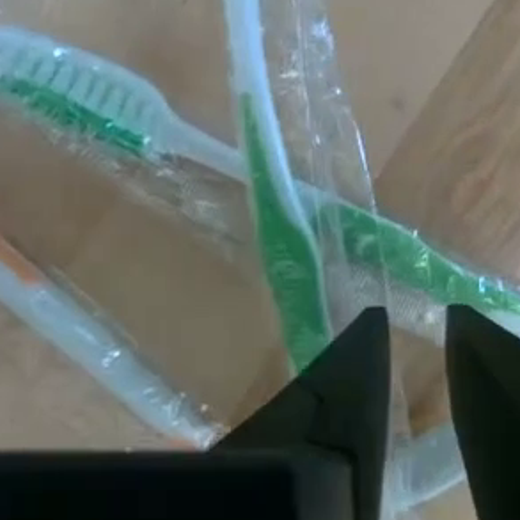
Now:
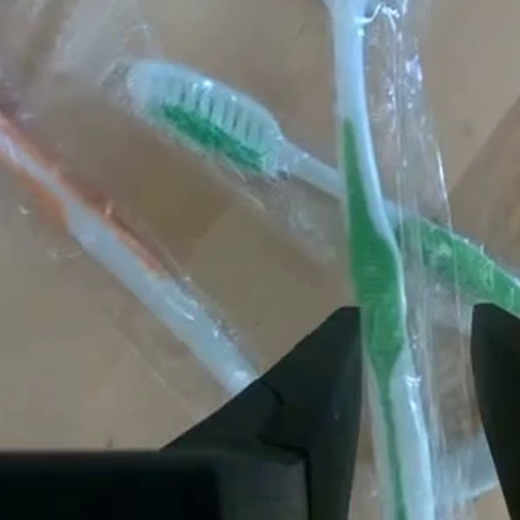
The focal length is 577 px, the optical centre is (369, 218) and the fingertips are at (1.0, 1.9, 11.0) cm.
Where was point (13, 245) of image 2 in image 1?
out of view
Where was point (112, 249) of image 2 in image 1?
out of view
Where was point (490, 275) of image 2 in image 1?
[426, 263]
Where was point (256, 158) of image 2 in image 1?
[133, 139]
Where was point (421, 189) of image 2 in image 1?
[339, 168]
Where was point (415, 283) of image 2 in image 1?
[337, 277]
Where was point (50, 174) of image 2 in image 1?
out of view
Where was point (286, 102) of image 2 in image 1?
[171, 73]
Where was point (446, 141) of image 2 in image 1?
[368, 114]
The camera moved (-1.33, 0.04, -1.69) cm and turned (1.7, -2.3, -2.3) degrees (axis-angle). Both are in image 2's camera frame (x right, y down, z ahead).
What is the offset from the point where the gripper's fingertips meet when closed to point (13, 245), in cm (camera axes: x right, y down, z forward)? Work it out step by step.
In image 1: out of view, so can't triangulate
Depth by eye ≈ 11.6 cm
Right of the camera = (x - centre x) · depth / focal length = (13 - 369) · 11.6 / 577 = -7.2 cm
Down from the camera = (y - centre y) · depth / focal length = (245 - 218) · 11.6 / 577 = 0.5 cm
From the fingertips = (right, down, depth) - fingertips = (-7.2, 0.5, 11.6) - (1.0, 1.9, 11.0) = (-8.2, -1.4, 0.6) cm
If I closed now, would that point be between the fingertips? no
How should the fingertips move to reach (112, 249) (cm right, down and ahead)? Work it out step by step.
In image 1: out of view, so can't triangulate
Depth by eye ≈ 12.2 cm
Right of the camera = (x - centre x) · depth / focal length = (112 - 369) · 12.2 / 577 = -5.4 cm
Down from the camera = (y - centre y) · depth / focal length = (249 - 218) · 12.2 / 577 = 0.7 cm
From the fingertips = (right, down, depth) - fingertips = (-5.4, 0.7, 12.2) - (1.0, 1.9, 11.0) = (-6.4, -1.2, 1.2) cm
If I closed now, would that point be between the fingertips? no
